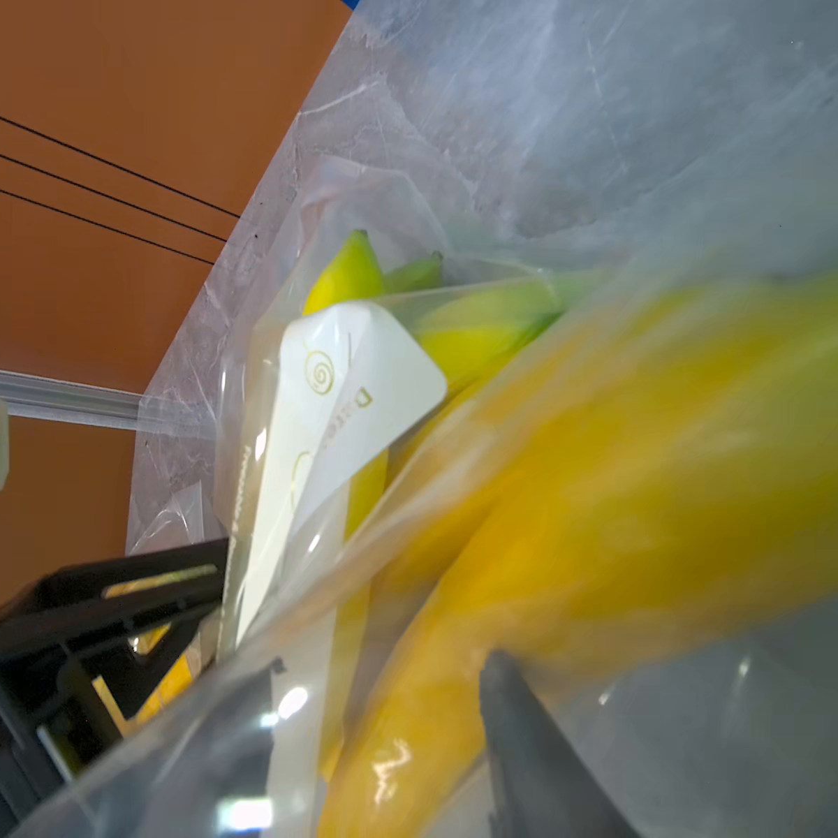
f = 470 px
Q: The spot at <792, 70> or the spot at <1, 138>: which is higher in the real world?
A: The spot at <1, 138>
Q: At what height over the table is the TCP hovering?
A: 0.060m
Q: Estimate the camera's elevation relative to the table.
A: 0.124m
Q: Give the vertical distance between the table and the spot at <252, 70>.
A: 0.031m
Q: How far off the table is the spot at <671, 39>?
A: 0.000m
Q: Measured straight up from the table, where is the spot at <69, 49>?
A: 0.145m
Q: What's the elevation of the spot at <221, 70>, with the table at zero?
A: 0.051m
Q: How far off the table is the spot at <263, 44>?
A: 0.032m
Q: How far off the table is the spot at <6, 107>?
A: 0.179m
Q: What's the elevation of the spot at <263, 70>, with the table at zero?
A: 0.025m
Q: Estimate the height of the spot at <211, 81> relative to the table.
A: 0.056m
